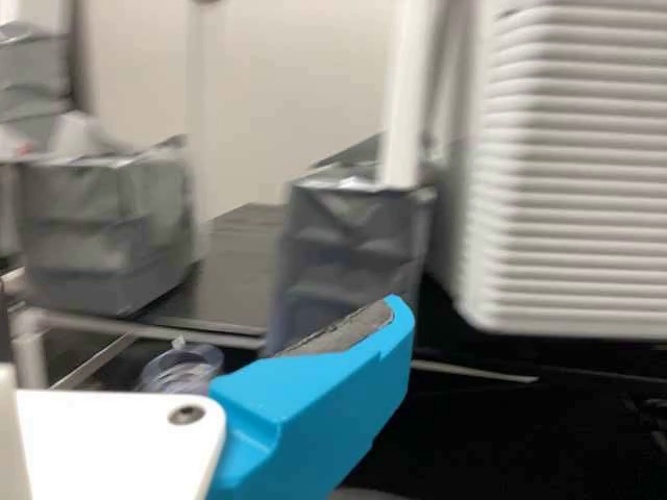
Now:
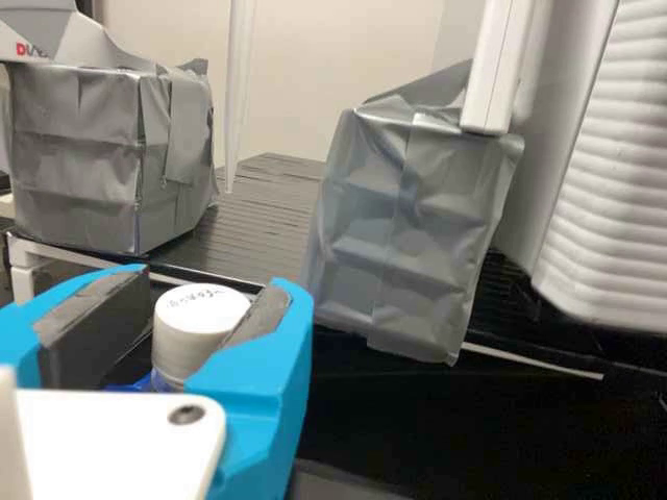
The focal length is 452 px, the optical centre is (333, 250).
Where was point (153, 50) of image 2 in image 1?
[134, 121]
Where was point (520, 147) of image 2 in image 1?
[428, 198]
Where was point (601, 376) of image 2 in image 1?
[535, 379]
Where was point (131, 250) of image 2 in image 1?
[124, 310]
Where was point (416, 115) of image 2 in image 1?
[349, 177]
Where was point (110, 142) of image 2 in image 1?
[100, 221]
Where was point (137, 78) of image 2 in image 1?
[117, 168]
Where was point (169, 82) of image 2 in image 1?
[145, 165]
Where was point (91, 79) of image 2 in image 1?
[80, 172]
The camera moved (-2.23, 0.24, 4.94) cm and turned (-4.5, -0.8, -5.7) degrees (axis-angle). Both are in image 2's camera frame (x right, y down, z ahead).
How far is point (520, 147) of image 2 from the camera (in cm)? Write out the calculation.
In image 1: (428, 198)
Lens distortion: small
With the camera's turn undone = (428, 198) rotated by (4.5, 0.8, 5.7) degrees = (442, 172)
Disparity in x = 442 - 520 = -78 px
Pixels from centre = 442 - 333 = 109 px
Depth = (focal length * move right - pixels from centre * move ahead) / disparity = (452 * (-2.23) - 109 * 4.94) / (-78) = (-1007.96 - 538.46) / (-78) = -1546.42 / (-78) = 19.8 cm
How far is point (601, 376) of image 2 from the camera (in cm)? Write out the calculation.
In image 1: (535, 379)
Lens distortion: small
With the camera's turn undone = (535, 379) rotated by (4.5, 0.8, 5.7) degrees = (526, 361)
Disparity in x = 526 - 601 = -75 px
Pixels from centre = 526 - 333 = 193 px
Depth = (focal length * move right - pixels from centre * move ahead) / disparity = (452 * (-2.23) - 193 * 4.94) / (-75) = (-1007.96 - 953.42) / (-75) = -1961.38 / (-75) = 26.2 cm
